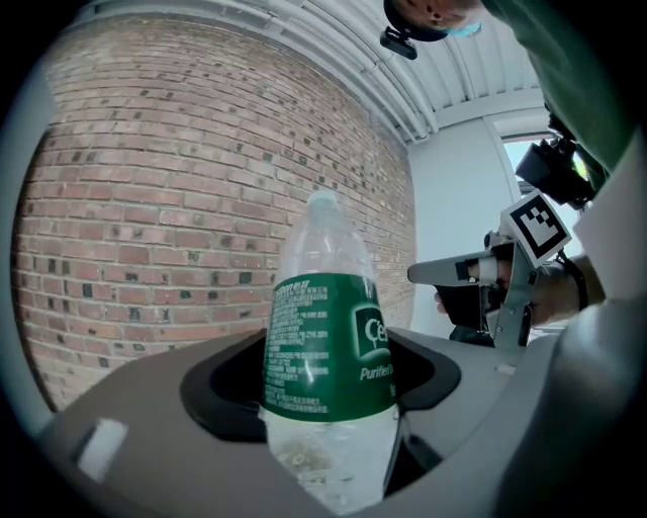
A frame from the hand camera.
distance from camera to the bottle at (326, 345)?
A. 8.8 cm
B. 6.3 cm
B
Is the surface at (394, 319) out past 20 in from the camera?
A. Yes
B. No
A
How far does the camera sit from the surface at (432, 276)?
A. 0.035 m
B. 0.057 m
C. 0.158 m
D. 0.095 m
C
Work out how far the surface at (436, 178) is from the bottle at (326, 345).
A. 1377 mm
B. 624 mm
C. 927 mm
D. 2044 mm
D
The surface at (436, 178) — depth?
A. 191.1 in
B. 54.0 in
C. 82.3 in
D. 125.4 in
B
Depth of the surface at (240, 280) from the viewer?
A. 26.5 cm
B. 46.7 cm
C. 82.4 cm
B
